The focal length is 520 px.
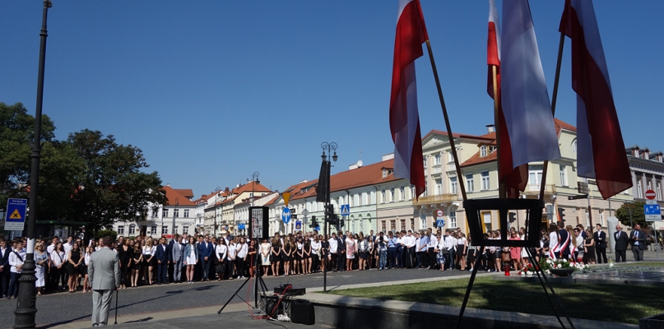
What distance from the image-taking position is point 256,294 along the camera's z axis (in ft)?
36.9

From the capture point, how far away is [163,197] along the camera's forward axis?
5622 cm

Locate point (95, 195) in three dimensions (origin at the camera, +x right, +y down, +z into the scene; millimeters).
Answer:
(-23388, 3045, 51000)

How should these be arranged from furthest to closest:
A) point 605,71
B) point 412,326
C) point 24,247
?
1. point 24,247
2. point 412,326
3. point 605,71

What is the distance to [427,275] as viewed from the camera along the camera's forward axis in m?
21.0

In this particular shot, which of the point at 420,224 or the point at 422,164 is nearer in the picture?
the point at 422,164

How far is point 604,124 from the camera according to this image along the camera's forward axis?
5.37 m

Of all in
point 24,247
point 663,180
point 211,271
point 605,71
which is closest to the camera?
point 605,71

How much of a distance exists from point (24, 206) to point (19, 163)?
33.0 m

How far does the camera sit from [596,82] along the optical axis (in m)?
5.42

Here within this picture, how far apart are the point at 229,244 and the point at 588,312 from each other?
17126 mm

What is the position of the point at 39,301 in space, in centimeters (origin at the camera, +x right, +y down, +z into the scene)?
(-847, 397, 1498)

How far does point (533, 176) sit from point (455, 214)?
1089cm

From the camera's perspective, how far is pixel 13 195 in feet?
142

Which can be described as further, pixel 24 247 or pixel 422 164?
pixel 24 247

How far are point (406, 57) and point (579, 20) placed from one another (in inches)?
74.6

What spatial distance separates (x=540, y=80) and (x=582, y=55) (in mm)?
730

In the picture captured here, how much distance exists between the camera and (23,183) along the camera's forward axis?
45625mm

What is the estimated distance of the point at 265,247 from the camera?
75.2 ft

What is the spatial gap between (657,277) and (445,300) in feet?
23.1

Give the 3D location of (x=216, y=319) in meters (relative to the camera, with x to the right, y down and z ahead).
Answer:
(-2.22, 2.99, 9.96)

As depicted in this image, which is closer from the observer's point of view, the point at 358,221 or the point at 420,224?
the point at 420,224

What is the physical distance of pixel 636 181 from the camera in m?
68.1
